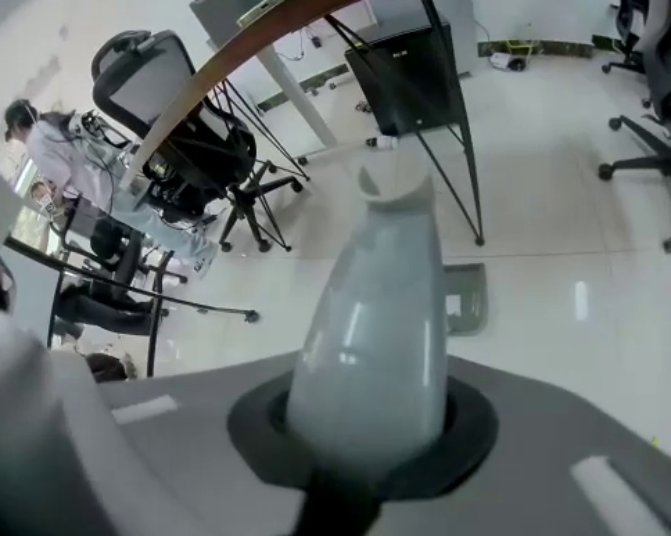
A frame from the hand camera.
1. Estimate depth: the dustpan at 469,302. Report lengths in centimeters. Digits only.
57.9
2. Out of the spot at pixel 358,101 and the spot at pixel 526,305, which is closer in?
spot at pixel 526,305
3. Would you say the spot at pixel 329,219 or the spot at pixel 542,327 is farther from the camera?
spot at pixel 329,219
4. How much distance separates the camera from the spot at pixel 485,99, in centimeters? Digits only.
70.9
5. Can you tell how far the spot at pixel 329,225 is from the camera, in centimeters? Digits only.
96.8
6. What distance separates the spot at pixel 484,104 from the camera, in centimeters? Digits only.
70.9
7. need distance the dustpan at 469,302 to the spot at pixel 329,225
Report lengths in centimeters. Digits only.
67.4
